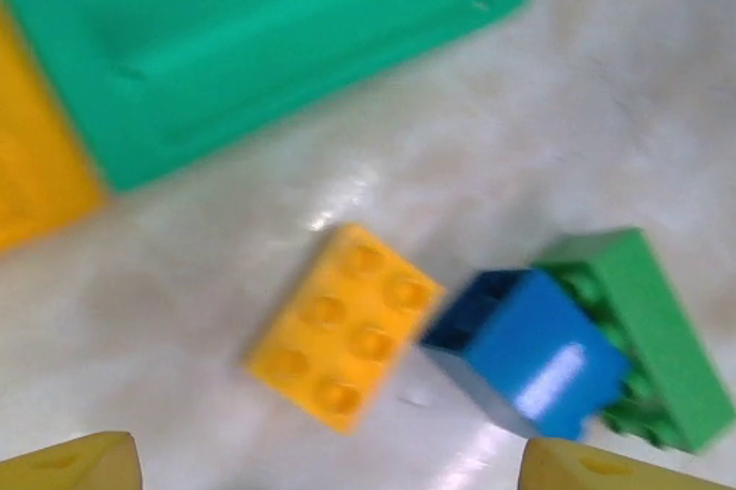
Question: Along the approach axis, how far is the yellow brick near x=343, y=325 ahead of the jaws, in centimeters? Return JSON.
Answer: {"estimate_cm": 5.7}

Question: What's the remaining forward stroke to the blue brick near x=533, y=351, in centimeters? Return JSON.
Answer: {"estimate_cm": 5.3}

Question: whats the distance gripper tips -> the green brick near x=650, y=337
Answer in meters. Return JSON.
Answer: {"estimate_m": 0.109}

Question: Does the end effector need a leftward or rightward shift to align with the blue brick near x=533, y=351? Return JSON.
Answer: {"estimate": "right"}

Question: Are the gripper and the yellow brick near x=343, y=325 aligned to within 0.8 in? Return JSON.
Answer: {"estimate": true}

